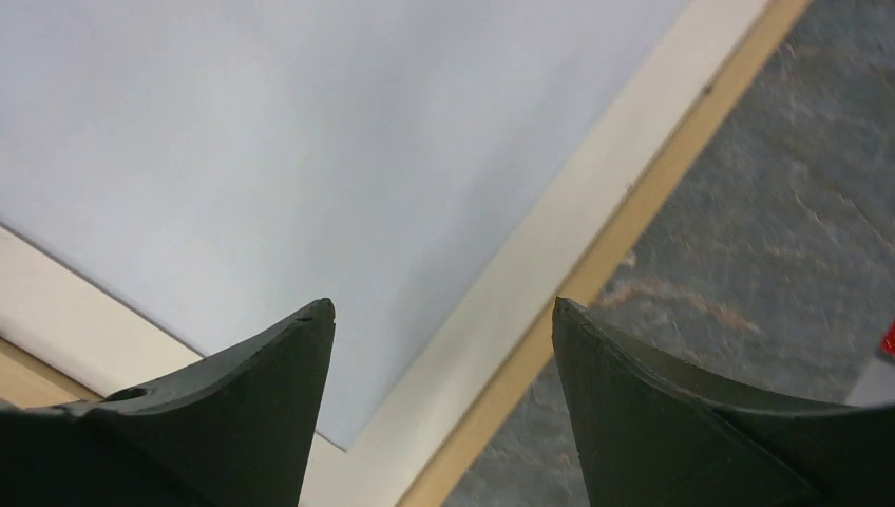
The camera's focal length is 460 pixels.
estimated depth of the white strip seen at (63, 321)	7.9 inches
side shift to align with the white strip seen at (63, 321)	6.7 inches to the left
